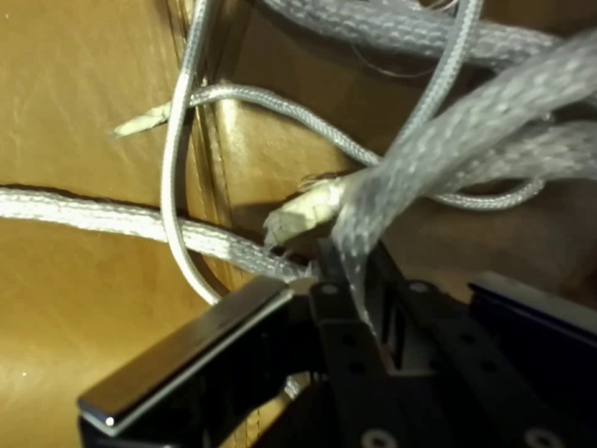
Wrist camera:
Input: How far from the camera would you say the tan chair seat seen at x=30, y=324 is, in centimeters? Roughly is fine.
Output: 22
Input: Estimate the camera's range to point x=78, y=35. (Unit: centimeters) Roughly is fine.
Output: 18
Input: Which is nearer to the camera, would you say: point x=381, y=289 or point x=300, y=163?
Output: point x=381, y=289
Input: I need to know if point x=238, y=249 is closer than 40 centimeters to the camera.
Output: yes
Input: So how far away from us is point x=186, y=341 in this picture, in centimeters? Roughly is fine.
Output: 10
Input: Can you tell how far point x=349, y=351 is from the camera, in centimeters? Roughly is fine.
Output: 9
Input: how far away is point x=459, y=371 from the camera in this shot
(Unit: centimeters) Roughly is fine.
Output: 9
